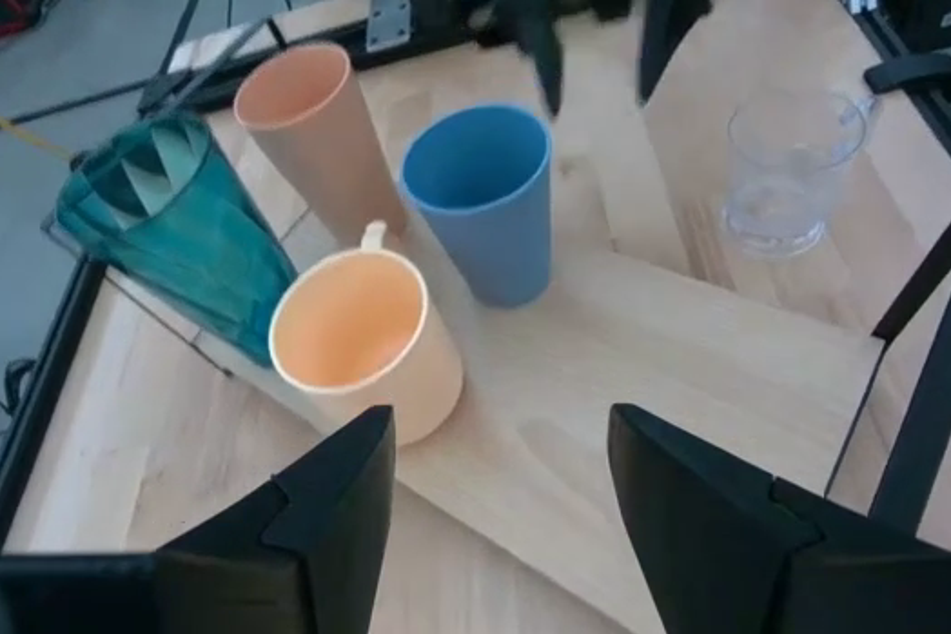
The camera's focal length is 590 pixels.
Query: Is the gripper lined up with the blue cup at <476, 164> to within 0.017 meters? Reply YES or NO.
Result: NO
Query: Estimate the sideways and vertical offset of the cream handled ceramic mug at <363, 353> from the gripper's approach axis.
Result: 6.3 centimeters left, 7.6 centimeters down
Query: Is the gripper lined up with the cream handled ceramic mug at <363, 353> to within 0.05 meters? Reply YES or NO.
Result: NO
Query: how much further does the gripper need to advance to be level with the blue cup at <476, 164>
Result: 26.3 centimeters
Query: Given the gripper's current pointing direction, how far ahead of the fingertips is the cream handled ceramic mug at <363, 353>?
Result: 22.8 centimeters
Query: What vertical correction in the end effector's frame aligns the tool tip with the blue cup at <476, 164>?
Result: 3.0 centimeters up
